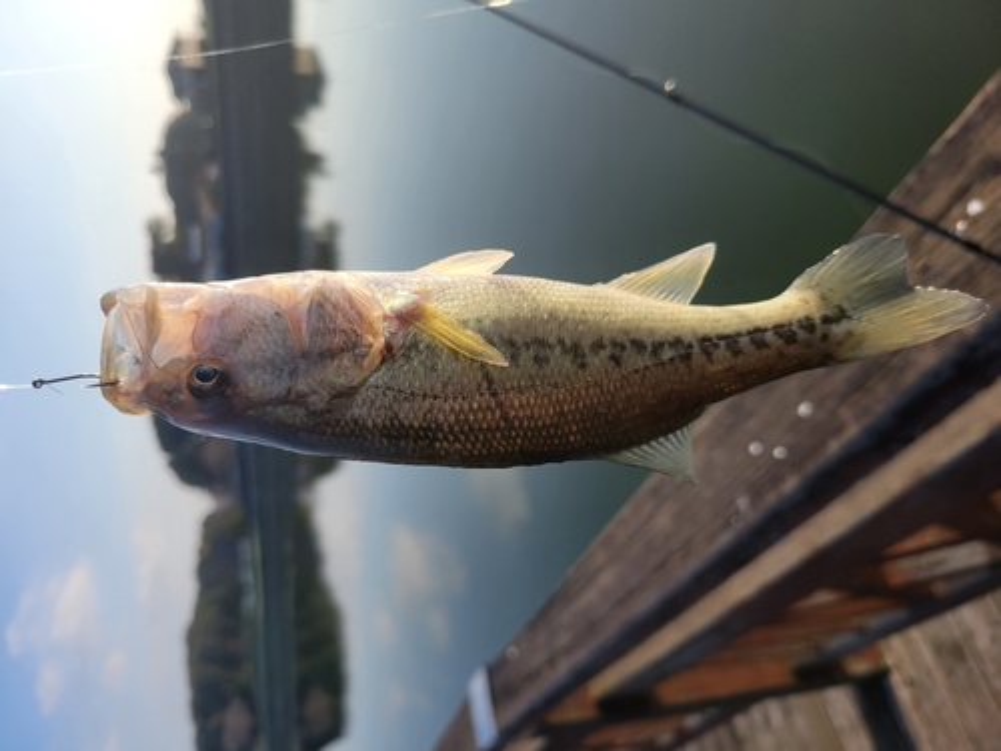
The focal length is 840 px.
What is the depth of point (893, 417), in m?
0.418
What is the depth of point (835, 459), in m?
0.448
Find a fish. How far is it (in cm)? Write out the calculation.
Pixel: (497, 355)
Endpoints: (101, 373), (983, 313)
Apparent span = √((983 - 101)² + (373 - 313)²) = 884 px
Physical span ≈ 32.5 cm
Distance = focal length × physical span / apparent span = 840 × 32.5 / 884 = 30.9 cm
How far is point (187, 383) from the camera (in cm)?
29.3
